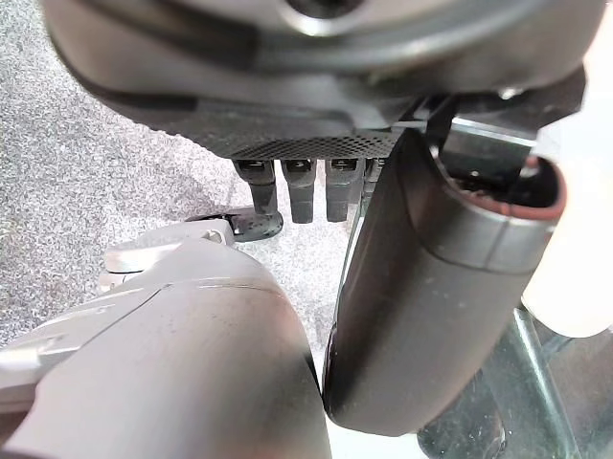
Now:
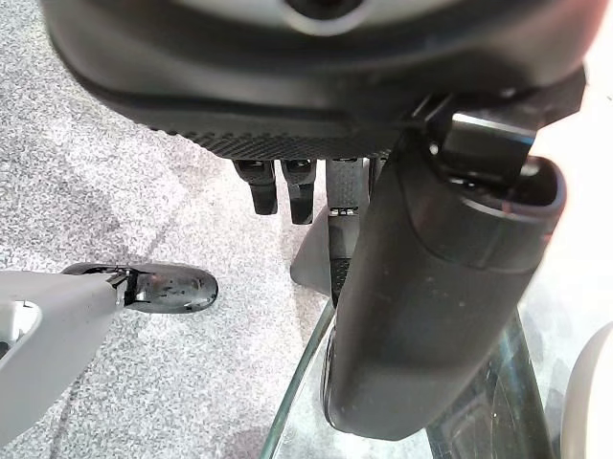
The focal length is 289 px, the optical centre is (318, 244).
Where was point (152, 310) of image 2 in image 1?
[245, 239]
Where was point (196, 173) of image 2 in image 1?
hidden
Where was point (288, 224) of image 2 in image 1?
hidden
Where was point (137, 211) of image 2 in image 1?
[211, 173]
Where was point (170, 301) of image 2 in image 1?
[254, 232]
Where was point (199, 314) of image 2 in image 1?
[275, 237]
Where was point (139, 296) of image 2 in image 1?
[236, 231]
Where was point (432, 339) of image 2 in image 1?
on the gripper
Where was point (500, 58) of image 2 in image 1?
on the gripper
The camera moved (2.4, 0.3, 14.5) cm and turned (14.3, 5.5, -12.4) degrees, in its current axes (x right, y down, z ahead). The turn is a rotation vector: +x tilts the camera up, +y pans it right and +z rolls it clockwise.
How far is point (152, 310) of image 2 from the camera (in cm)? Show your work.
Same point in image 1: (245, 239)
Lens distortion: small
With the camera's turn undone = (245, 239) rotated by (-14.3, -5.5, 12.4) degrees = (208, 293)
Shift in x = 208 - 152 = 56 px
Pixels from centre = 208 - 318 = -110 px
Depth = (focal length · move right - pixels from centre · move ahead) / shift = (289 · 2.4 - (-110) · 14.5) / 56 = (693.6 - (-1595)) / 56 = 2288.6 / 56 = 40.9 cm
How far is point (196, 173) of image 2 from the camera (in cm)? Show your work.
Same point in image 1: hidden, so can't triangulate
Depth by eye ≈ 48.3 cm
